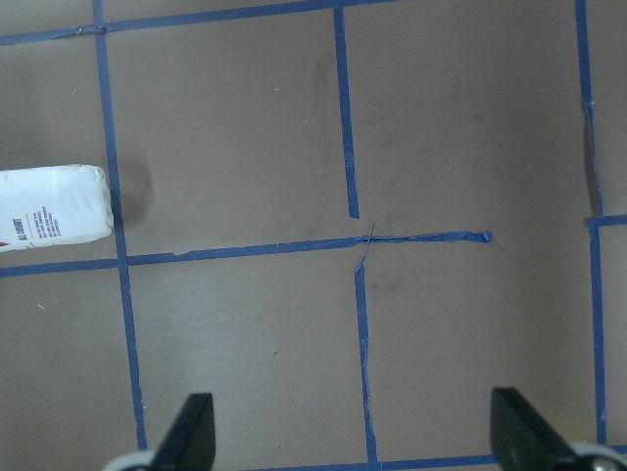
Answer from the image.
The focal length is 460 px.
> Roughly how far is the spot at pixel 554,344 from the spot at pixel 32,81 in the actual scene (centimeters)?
60.5 centimeters
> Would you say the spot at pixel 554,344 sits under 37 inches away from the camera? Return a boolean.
true
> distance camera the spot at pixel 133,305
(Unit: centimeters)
48.2 centimeters
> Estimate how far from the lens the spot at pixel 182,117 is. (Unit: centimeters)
46.6 centimeters
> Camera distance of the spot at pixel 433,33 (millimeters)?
451 millimeters
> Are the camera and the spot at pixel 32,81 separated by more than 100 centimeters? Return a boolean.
false
